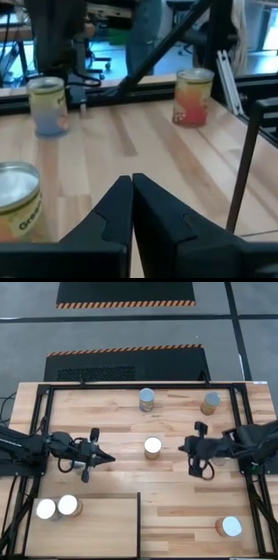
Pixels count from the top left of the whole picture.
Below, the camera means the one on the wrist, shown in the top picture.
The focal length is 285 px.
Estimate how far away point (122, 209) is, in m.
0.075
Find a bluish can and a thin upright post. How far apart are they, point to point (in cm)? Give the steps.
Bluish can: pixel (46, 107), depth ≈ 49.7 cm
Thin upright post: pixel (246, 166), depth ≈ 21.8 cm
Difference in the image plane ≈ 22.2 cm
Depth difference = 49.7 − 21.8 = 27.9 cm
Distance = √(difference in the image plane² + depth difference²) = √(22.2² + 27.9²) = 35.7 cm
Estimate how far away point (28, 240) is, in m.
0.267
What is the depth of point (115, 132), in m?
0.540
